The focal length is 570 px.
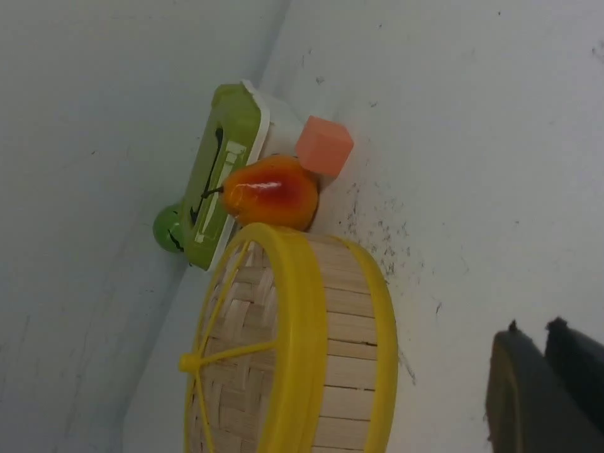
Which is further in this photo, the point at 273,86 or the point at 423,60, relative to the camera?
the point at 273,86

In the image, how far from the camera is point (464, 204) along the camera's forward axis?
337 millimetres

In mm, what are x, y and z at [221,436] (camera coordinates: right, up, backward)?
(-56, -146, -395)

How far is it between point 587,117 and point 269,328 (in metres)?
0.23

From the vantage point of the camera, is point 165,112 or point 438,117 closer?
point 438,117

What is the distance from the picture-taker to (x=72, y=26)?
702mm

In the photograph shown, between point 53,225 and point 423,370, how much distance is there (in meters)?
0.65

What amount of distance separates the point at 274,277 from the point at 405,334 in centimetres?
9.7

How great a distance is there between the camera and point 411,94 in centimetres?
40.5

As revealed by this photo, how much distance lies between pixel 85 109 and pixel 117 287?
297 mm

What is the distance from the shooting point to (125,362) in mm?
1003

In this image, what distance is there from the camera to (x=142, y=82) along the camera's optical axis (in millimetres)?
755

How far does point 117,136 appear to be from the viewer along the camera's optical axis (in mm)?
783

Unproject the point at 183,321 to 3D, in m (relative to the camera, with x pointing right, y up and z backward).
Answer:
(-0.175, -0.141, -0.839)

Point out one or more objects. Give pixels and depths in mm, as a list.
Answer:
- basket (347,365): 364 mm

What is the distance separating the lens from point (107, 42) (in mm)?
722

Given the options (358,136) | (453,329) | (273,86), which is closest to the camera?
(453,329)

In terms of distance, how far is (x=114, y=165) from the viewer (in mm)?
804
